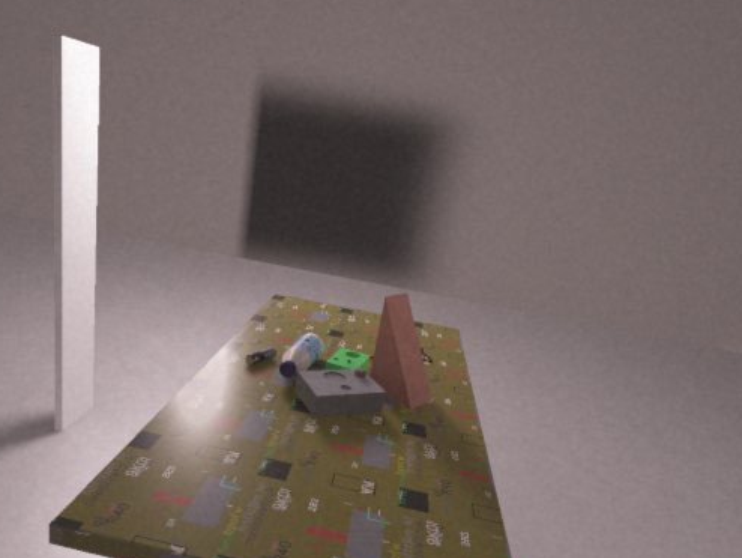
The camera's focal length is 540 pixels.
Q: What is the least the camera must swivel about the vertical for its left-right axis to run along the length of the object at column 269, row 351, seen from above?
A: ~60 deg
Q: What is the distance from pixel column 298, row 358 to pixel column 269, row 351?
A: ~9.6cm
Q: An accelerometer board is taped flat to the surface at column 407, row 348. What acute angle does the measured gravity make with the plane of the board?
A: ~30 deg
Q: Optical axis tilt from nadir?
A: ~76 deg
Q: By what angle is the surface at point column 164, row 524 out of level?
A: ~0 deg
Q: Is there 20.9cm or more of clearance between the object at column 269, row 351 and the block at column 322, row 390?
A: no
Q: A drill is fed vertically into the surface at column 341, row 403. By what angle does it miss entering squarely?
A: ~90 deg
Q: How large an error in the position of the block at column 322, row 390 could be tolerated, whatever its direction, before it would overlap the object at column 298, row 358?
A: ~2.1cm
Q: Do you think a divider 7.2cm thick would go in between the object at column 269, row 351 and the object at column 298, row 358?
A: no
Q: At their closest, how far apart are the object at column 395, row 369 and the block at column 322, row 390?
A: ~2.2cm
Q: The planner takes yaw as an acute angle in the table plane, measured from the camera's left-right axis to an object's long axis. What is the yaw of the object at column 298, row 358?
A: ~77 deg
